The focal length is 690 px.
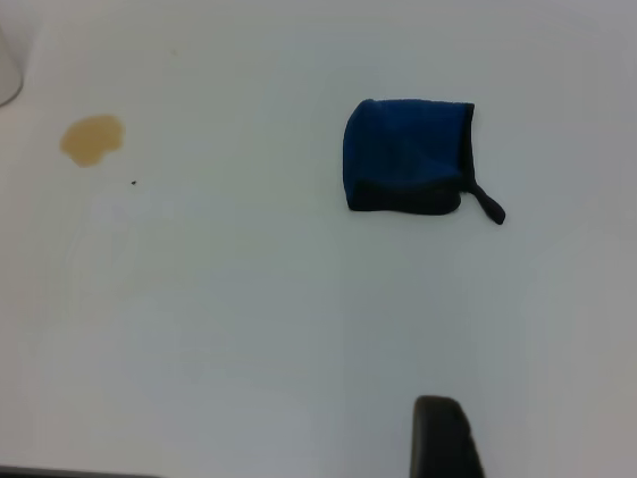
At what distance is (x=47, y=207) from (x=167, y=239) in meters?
0.108

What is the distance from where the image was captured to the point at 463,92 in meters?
0.664

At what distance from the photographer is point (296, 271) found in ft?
1.813

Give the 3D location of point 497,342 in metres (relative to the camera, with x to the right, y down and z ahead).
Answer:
(0.135, 0.078, 0.524)

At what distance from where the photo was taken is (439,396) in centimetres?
49.9

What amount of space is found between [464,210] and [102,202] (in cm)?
30.7

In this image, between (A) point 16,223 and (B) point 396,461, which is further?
(A) point 16,223

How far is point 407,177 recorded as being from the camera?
597 millimetres

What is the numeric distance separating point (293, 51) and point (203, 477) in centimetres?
41.7

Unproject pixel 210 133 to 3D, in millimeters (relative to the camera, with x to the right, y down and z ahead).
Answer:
(-98, -96, 629)

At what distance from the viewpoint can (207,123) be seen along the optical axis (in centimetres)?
63.5

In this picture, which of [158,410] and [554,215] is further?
[554,215]

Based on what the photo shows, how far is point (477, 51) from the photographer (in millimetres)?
694

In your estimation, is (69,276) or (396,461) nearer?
(396,461)

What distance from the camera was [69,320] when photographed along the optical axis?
0.524 metres

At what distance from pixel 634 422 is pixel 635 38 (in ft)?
1.334

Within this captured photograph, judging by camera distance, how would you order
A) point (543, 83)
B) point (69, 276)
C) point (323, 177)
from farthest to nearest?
point (543, 83)
point (323, 177)
point (69, 276)

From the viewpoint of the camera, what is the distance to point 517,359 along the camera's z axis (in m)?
0.517

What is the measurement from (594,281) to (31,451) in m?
0.438

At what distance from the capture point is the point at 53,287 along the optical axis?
53.9 cm

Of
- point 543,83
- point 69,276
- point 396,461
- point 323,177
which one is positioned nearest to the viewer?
point 396,461

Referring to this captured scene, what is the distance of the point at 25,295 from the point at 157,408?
0.471ft

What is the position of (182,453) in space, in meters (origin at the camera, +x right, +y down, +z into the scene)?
(-0.094, 0.148, 0.472)
